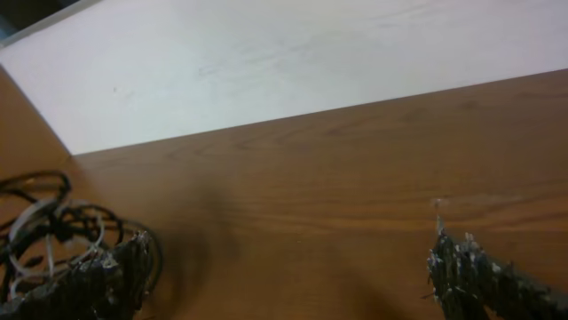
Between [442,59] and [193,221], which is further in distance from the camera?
[442,59]

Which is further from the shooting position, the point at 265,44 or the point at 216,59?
the point at 216,59

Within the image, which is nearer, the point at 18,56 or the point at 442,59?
the point at 442,59

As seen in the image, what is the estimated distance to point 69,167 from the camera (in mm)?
857

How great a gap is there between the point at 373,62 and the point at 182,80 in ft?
1.427

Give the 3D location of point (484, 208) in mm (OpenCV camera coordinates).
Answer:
(207, 51, 292)

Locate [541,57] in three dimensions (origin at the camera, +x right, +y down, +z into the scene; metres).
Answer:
(0.428, -0.166, 0.469)

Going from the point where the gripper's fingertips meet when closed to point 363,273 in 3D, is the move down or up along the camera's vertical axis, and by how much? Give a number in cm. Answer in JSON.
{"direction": "down", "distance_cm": 7.4}

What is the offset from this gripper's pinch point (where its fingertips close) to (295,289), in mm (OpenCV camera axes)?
(15, 93, 187)

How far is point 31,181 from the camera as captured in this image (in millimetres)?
852

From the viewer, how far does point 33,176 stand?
2.871 feet

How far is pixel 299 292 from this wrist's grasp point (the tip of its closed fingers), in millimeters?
207

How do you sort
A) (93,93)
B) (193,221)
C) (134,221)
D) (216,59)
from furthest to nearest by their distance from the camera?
(93,93), (216,59), (134,221), (193,221)

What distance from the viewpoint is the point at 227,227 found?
15.51 inches

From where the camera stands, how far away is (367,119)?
0.532m

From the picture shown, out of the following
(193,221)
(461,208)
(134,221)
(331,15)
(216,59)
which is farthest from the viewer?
(216,59)

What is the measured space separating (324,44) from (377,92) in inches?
5.59

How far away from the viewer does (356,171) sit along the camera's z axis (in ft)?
1.356

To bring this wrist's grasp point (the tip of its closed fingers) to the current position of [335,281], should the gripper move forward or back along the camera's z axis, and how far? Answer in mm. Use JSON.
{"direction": "forward", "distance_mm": 181}

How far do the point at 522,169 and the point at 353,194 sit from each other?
7.37 inches

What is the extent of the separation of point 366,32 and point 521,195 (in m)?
0.363

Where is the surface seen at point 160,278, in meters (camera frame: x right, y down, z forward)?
(-0.148, 0.147, 0.351)

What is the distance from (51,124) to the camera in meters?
0.919

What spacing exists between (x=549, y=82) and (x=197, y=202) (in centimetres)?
59.2

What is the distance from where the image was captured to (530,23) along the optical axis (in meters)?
0.450

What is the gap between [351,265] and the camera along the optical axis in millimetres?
285

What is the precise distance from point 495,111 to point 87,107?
3.206ft
